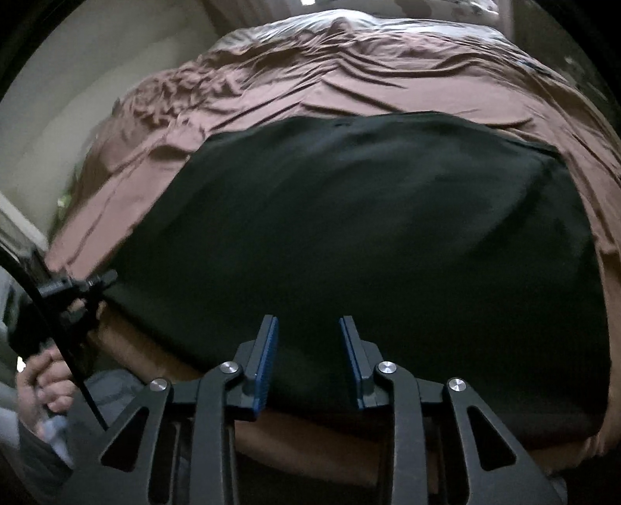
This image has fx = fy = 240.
Input: How far away does pixel (498, 319) sit from the point where this was shot in cm? Round it.
Output: 13 centimetres
Input: whether pixel (292, 454) is farther from the viewer than pixel (168, 428)
Output: yes
Input: Please compute the straight-line distance between pixel (498, 319) and pixel (428, 79). Give it in cm. Round it.
Output: 48 centimetres
Input: Looking at this photo, would you say pixel (428, 79) is nearer to the camera than pixel (210, 377)?
Output: no
